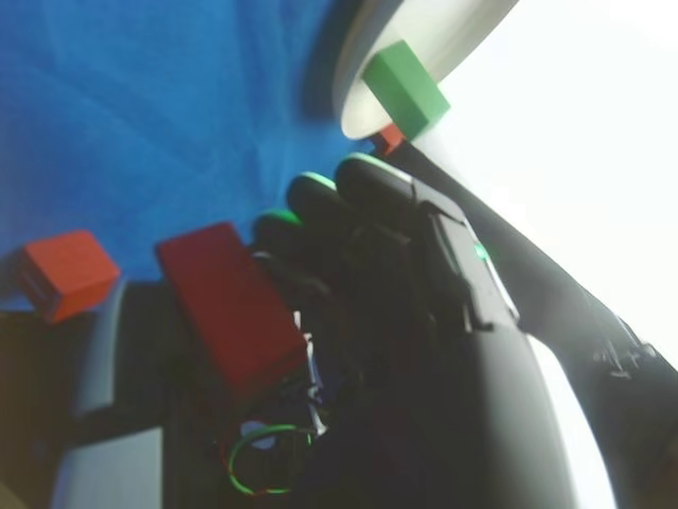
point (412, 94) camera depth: 0.239 m
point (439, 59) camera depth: 0.304 m
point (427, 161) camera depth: 0.531 m
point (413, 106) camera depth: 0.241 m
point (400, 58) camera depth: 0.243 m
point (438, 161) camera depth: 0.528 m
